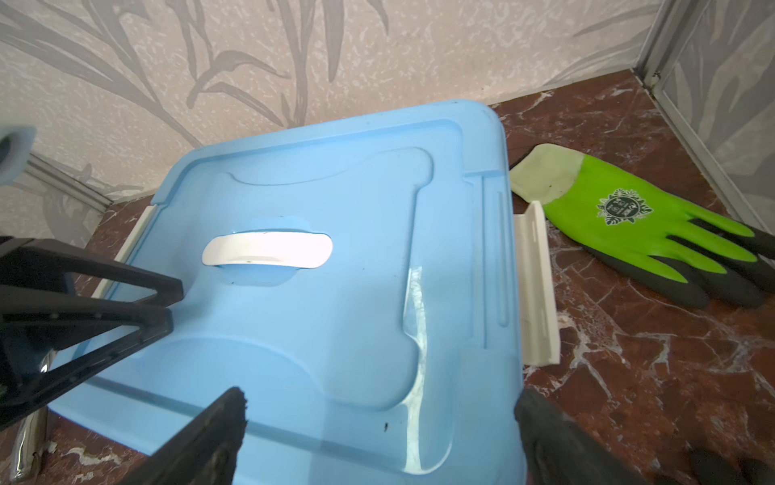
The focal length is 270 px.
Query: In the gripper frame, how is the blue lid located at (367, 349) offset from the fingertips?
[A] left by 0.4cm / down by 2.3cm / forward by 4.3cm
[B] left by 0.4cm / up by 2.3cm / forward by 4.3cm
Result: A
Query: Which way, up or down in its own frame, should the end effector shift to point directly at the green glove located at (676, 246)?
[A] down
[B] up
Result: A
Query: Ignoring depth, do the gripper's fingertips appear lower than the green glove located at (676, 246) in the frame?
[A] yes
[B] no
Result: A
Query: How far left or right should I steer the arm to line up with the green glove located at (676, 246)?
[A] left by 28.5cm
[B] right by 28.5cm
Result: B
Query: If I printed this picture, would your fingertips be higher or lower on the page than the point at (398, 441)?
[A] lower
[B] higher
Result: B
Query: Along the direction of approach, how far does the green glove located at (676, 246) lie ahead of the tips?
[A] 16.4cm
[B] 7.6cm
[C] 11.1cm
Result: A
